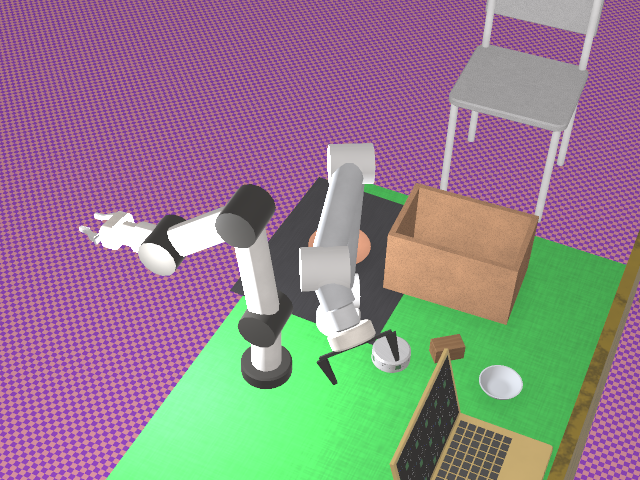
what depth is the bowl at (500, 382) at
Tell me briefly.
Around 222 centimeters.

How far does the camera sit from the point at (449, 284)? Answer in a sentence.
I'd say 234 centimeters.

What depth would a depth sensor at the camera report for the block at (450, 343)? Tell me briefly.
Maybe 226 centimeters.

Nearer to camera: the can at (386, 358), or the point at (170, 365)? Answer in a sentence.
The can at (386, 358) is the nearer one.

